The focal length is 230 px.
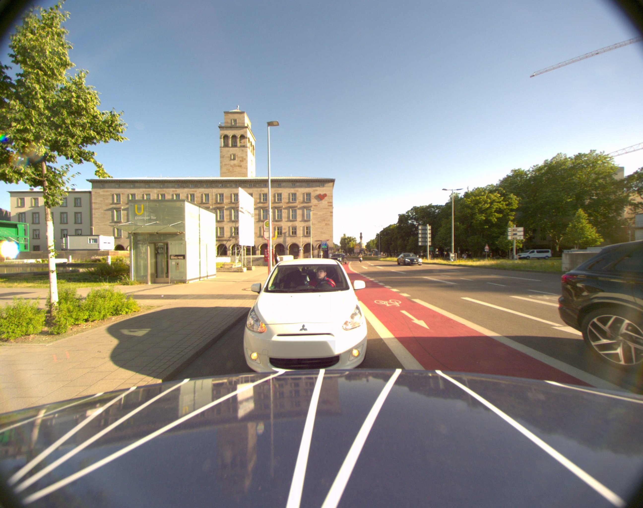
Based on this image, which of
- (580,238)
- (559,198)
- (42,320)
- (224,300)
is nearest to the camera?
(42,320)

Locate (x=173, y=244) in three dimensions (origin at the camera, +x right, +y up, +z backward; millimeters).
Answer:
(-7487, 576, -11322)

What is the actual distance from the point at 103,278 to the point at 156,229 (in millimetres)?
6806

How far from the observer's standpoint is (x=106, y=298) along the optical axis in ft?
19.4

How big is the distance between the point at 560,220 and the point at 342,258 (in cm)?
5304

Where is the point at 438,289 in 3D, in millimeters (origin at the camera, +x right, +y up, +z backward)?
(5061, -1427, -9843)

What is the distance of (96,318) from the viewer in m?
4.97

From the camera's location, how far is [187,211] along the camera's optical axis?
1156 centimetres

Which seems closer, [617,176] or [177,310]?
[177,310]

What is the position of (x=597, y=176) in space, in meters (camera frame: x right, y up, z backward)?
(62.36, 18.15, -51.28)

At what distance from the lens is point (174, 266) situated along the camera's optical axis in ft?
37.3

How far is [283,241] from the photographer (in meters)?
56.0

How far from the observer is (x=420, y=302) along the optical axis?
7.48 meters

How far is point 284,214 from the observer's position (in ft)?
183

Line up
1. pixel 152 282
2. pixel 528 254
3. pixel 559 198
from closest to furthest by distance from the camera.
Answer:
pixel 152 282 → pixel 528 254 → pixel 559 198

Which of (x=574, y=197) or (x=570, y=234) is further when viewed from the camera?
(x=574, y=197)

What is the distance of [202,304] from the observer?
7.19 m

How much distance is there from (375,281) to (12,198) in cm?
9516

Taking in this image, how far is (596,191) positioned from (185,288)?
289 feet

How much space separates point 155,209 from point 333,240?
1824 inches

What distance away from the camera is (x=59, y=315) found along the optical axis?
4.51 m

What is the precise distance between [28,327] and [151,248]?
8371 mm

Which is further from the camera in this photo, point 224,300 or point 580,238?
point 580,238
